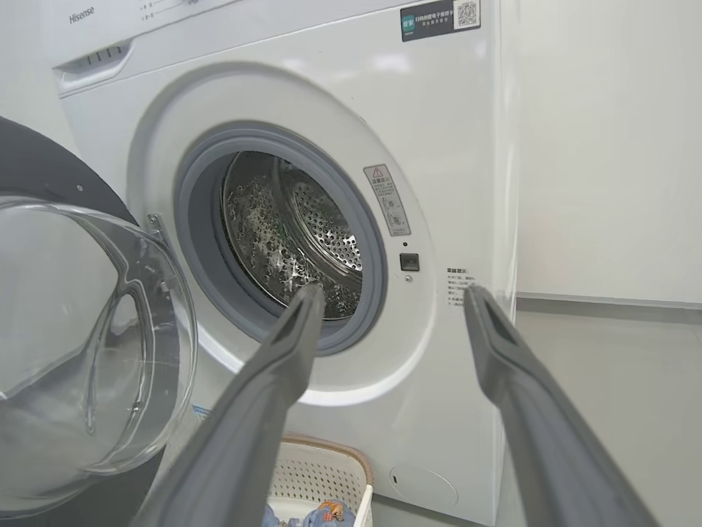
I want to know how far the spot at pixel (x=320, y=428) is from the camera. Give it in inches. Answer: Its depth is about 22.0 in.
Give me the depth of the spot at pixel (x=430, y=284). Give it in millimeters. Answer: 381 mm or so.
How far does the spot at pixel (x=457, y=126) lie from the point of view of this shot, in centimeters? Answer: Its depth is about 29.4 cm.
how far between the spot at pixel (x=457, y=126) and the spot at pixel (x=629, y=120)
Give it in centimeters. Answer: Approximately 66.0 cm.
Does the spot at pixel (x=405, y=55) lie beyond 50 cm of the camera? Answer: no
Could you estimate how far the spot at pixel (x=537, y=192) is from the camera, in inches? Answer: That's 32.9 in.
